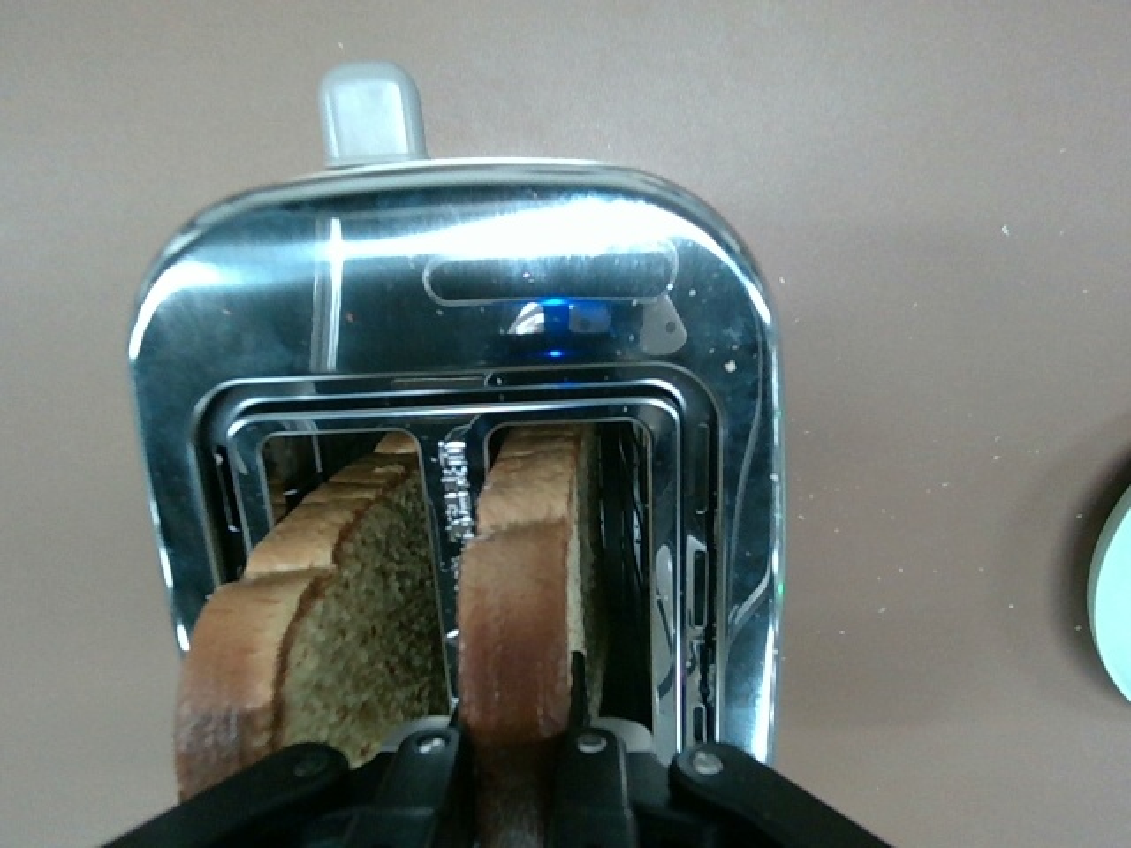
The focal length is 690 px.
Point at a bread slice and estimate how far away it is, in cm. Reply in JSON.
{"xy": [315, 649], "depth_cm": 14.2}
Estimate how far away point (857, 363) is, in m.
0.333
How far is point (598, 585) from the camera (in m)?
0.181
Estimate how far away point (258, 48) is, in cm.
29.5
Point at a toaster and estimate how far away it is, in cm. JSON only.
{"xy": [446, 301], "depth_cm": 14.1}
